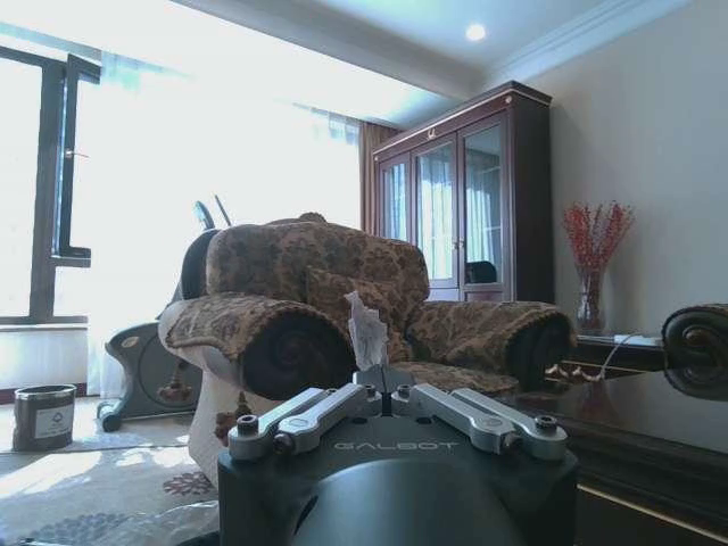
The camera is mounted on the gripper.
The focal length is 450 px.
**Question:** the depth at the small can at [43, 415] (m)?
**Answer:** 1.83 m

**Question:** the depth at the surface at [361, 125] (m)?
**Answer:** 4.00 m

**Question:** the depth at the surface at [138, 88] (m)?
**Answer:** 3.04 m

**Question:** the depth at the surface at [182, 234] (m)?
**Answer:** 3.15 m

